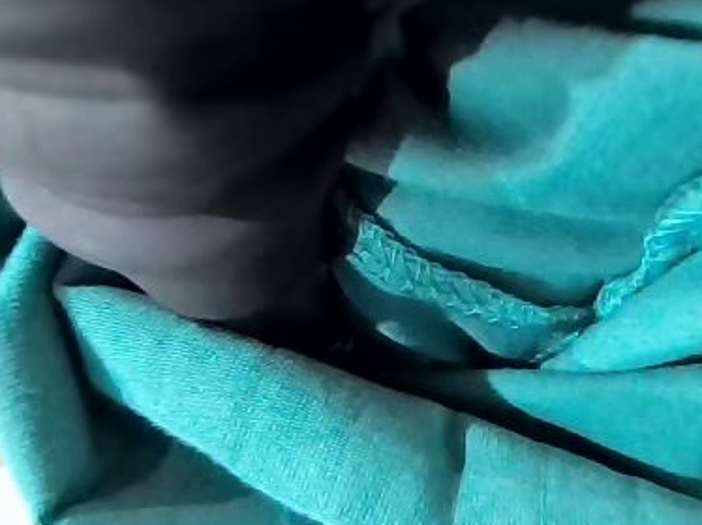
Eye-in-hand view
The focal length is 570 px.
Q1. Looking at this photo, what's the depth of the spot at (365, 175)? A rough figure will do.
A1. 3 in

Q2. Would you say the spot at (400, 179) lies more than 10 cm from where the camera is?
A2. No

